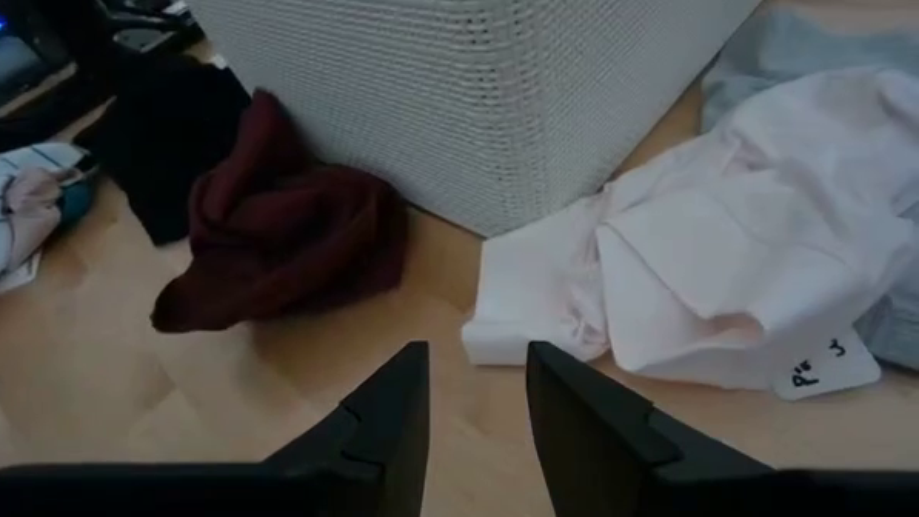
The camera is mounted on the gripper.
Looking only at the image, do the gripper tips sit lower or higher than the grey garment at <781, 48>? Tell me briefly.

In the image, the gripper tips appear lower than the grey garment at <781, 48>.

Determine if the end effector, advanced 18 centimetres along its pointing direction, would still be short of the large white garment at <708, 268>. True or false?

false

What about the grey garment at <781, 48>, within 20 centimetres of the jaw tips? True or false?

false

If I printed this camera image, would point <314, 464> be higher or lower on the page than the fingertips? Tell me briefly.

Point <314, 464> is lower in the camera image.

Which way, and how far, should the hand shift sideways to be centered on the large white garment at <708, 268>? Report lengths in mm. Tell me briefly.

Measured left/right from the fingertips, the large white garment at <708, 268> sits 107 millimetres right.

